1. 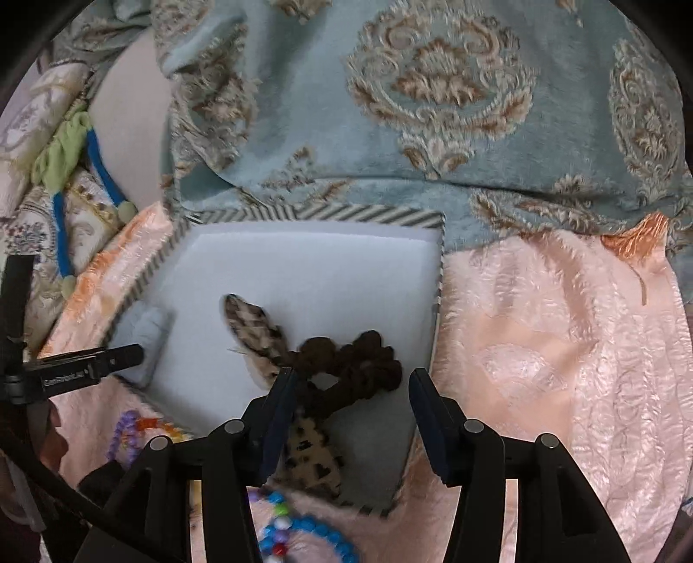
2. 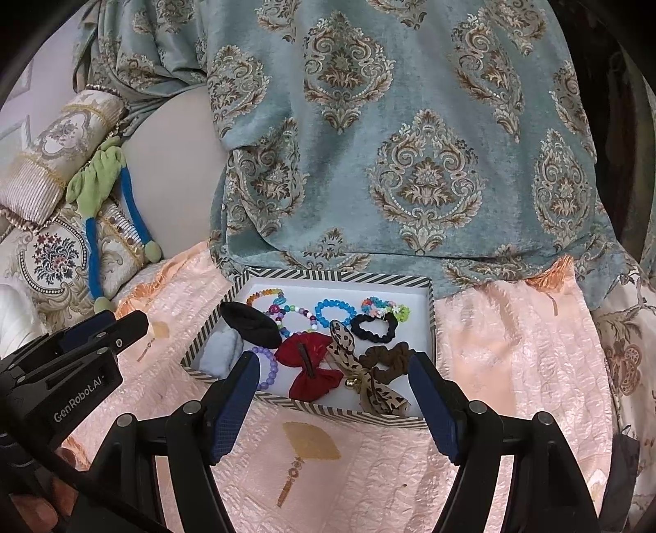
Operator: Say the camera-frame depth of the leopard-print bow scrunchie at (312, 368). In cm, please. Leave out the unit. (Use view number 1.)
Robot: 17.2
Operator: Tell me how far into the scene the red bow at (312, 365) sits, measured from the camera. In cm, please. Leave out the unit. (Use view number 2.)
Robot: 30.3
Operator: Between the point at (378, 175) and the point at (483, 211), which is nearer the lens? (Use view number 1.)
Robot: point at (483, 211)
